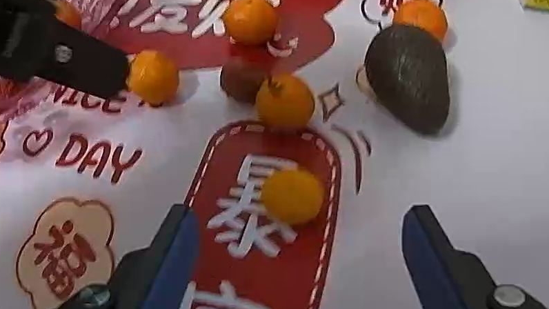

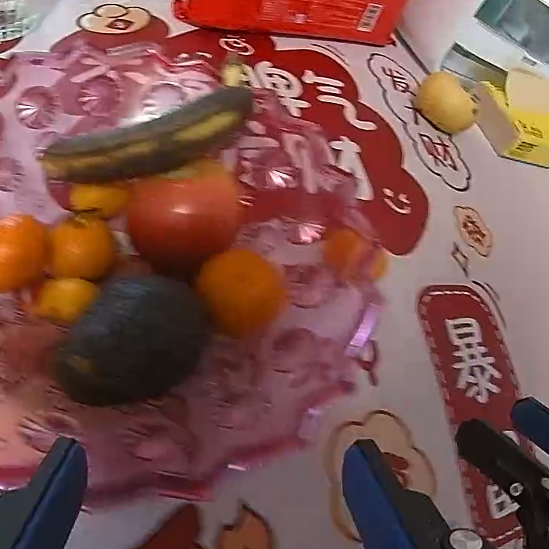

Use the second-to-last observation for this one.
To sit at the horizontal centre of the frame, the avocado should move left.
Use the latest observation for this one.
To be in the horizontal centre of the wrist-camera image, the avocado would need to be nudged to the right.
